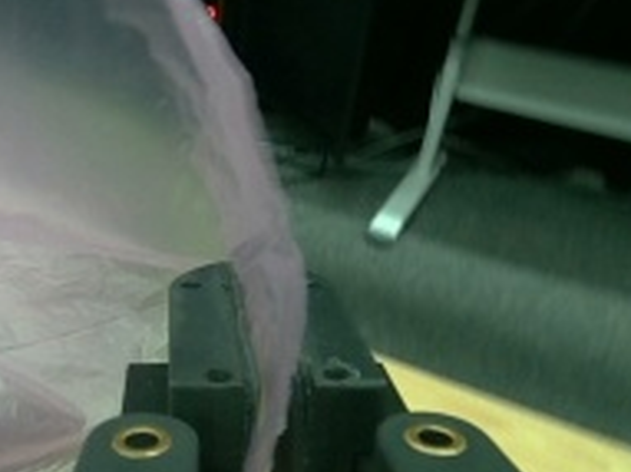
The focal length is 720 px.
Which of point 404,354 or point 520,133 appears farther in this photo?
point 520,133

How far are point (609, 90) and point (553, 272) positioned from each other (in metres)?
0.448

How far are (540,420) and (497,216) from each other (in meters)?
1.541

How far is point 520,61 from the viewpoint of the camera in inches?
72.70

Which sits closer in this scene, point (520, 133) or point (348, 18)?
point (348, 18)

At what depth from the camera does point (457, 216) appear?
190.1 centimetres

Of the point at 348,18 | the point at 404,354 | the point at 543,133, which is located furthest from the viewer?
the point at 543,133

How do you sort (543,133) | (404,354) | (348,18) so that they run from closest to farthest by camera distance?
(404,354)
(348,18)
(543,133)

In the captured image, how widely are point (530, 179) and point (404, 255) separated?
1.866 feet

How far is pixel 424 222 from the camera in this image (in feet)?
6.070

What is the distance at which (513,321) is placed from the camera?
62.42 inches

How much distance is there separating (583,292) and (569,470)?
1384 mm

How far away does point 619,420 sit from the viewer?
1.400 meters

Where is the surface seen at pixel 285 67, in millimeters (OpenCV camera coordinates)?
(-86, -443, 1932)

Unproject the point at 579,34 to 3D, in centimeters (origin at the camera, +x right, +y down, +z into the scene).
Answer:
(62.5, -48.7, 190.6)

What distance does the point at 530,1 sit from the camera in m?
1.904

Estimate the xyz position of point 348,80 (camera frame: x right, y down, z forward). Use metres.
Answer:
(0.068, -0.362, 1.739)

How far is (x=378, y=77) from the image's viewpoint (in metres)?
1.800

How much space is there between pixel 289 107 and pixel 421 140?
14.71 inches

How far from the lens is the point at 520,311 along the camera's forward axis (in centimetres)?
161.7

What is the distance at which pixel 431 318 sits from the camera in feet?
5.085

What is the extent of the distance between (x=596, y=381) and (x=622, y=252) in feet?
1.618
